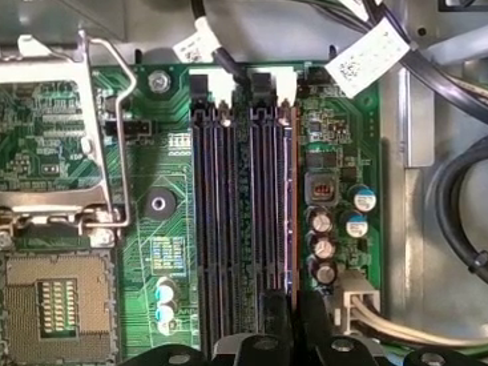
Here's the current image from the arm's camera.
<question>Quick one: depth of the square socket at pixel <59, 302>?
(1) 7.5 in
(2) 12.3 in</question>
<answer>1</answer>
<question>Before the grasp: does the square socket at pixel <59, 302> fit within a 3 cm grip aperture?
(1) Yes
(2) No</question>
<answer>2</answer>
